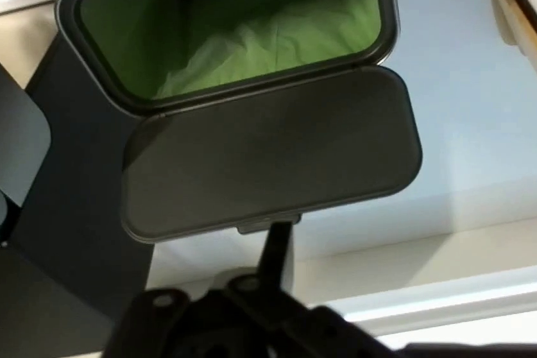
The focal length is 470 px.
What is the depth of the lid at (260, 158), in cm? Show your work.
True size ≈ 22.9 cm
Edges: (124, 191), (414, 122)
Size in the image = √((414 - 124)² + (191 - 122)²) = 298 px
Distance from the camera = focal length × true size / size in the image = 470 × 22.9 / 298 = 36.1 cm
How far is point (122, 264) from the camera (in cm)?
47.9
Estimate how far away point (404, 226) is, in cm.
91.7
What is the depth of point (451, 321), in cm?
93.0
